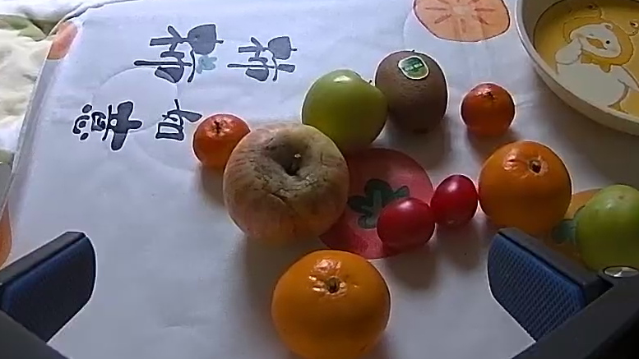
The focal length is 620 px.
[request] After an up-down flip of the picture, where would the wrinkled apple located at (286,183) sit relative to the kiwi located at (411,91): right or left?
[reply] Left
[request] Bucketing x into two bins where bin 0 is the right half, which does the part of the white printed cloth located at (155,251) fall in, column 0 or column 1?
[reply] Column 1
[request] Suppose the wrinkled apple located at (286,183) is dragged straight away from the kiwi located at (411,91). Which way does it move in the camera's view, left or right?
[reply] Left
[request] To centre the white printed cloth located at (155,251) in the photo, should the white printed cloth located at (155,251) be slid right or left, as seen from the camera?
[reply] Right
